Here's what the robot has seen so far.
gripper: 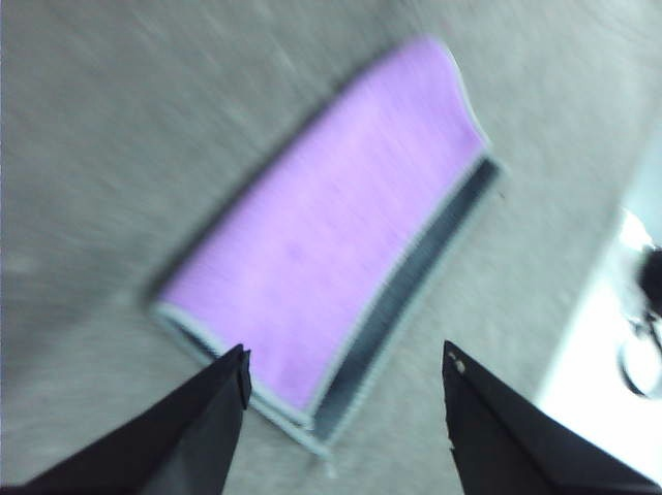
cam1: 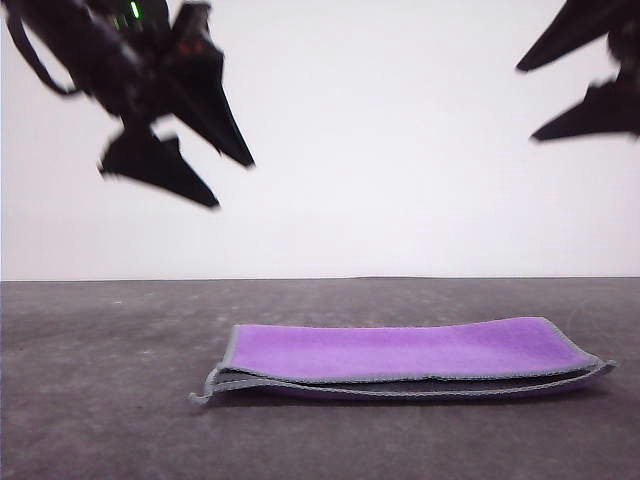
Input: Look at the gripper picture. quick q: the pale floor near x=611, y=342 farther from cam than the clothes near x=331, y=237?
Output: yes
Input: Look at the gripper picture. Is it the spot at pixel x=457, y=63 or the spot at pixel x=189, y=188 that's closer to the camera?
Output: spot at pixel x=189, y=188
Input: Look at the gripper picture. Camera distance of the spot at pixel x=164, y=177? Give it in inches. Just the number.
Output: 9.4
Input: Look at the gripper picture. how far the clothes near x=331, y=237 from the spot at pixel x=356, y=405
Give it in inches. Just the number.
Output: 3.9
